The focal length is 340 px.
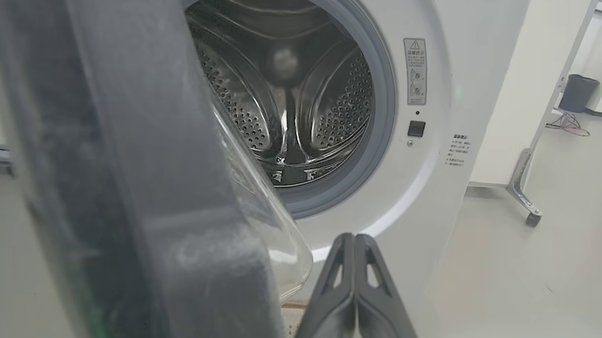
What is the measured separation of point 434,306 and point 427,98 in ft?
1.825

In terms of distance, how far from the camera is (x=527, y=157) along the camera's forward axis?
1.178 metres

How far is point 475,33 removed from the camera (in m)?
0.388

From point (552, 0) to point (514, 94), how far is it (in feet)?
0.916

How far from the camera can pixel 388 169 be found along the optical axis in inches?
19.65

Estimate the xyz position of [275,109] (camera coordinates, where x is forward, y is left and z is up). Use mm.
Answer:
(808, 56, 134)

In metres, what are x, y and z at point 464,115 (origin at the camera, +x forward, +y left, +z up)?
(0.436, -0.213, 0.071)

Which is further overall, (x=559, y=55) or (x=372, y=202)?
(x=559, y=55)

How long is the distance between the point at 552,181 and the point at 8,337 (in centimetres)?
190.3

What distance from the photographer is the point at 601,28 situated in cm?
260.6

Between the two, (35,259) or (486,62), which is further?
(35,259)

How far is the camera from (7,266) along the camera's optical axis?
2.688 ft

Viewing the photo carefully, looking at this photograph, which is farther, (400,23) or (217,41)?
(217,41)

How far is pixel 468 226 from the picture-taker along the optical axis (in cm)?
108.3

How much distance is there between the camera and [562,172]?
154.6 centimetres

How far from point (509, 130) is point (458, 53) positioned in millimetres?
905

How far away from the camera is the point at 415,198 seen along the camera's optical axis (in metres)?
0.497
